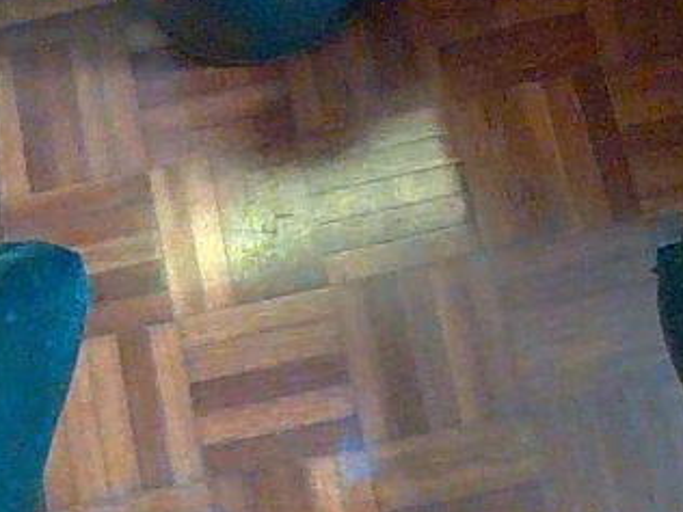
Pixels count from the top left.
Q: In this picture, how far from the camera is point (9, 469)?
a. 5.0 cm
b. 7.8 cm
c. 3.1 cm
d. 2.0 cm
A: b. 7.8 cm
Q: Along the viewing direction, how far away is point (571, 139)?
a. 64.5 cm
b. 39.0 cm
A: a. 64.5 cm
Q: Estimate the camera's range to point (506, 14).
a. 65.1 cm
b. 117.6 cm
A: a. 65.1 cm
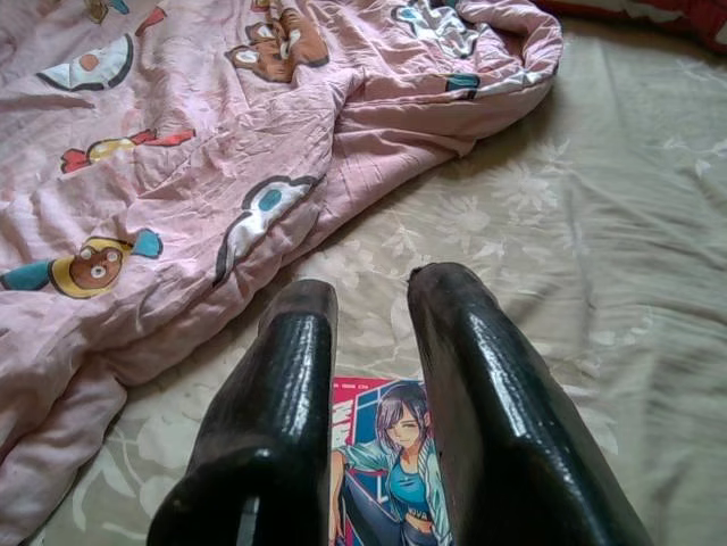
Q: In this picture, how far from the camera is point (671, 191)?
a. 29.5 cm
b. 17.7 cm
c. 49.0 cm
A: c. 49.0 cm
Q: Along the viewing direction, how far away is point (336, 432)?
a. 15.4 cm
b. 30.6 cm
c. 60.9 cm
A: b. 30.6 cm
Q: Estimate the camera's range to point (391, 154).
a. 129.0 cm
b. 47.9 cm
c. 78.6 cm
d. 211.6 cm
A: b. 47.9 cm
